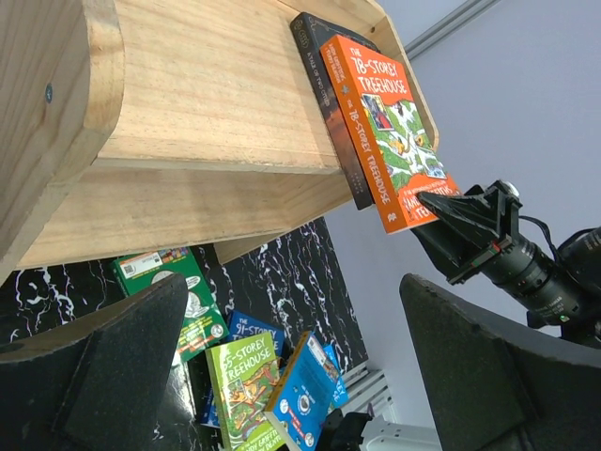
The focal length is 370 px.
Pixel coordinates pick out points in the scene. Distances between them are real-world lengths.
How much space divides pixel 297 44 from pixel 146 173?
0.234m

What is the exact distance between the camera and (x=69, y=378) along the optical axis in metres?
0.071

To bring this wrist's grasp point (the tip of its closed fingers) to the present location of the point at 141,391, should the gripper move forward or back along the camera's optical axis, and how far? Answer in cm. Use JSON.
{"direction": "back", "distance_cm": 4.6}

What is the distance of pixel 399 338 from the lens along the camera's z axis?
3.117 ft

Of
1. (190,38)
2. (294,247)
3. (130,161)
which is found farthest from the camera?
(294,247)

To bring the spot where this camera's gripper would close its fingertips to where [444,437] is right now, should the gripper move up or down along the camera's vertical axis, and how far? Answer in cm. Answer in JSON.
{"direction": "down", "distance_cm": 4.2}

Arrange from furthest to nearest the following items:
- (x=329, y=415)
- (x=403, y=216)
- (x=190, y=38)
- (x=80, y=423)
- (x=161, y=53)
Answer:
1. (x=329, y=415)
2. (x=403, y=216)
3. (x=190, y=38)
4. (x=161, y=53)
5. (x=80, y=423)

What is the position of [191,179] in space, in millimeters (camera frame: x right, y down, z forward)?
(-149, -66, 492)

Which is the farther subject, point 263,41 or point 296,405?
point 296,405

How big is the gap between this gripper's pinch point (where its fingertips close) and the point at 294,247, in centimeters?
76.8

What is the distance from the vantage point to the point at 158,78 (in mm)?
232

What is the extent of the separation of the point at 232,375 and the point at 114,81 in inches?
22.04

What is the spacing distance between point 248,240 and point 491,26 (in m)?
0.689

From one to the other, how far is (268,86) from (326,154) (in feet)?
0.265

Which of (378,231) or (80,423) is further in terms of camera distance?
(378,231)

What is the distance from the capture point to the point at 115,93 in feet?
0.529

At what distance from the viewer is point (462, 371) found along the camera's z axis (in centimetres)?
9.5

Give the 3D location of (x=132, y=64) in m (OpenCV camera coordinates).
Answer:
(-0.104, -0.101, 0.222)

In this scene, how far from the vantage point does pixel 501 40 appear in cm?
76.9

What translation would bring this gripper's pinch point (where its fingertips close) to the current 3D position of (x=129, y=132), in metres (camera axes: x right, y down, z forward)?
(-0.096, -0.074, 0.056)

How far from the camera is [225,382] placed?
23.95 inches

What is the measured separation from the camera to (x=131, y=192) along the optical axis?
42.5 centimetres

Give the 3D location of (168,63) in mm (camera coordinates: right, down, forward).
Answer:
(-89, -111, 243)

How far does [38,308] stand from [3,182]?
12.33 inches

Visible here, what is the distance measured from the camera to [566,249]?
1.192 feet

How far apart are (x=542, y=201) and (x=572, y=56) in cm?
27.9

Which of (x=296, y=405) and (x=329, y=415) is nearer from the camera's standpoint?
(x=296, y=405)
